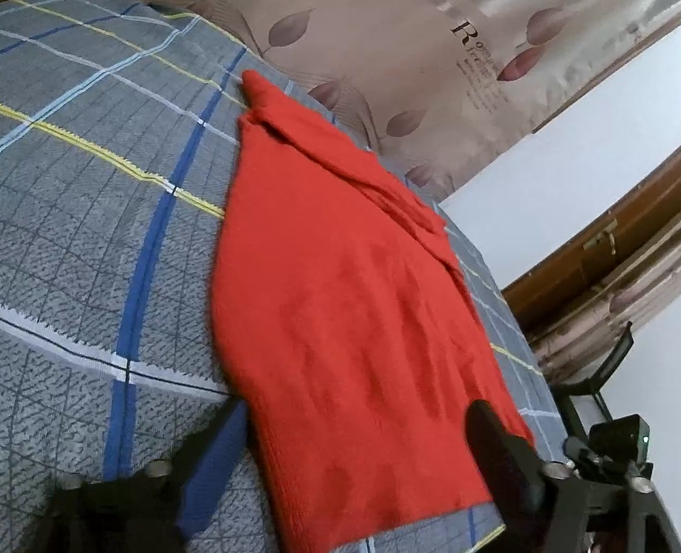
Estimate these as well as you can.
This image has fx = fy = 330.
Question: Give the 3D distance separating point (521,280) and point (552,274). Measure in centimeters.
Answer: 16.2

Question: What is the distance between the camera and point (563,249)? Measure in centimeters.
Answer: 98.6

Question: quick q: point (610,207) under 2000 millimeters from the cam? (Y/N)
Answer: Y

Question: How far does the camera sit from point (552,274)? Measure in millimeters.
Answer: 1084

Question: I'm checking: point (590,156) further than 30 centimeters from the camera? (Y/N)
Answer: Y

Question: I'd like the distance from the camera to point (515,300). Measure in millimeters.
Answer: 1155

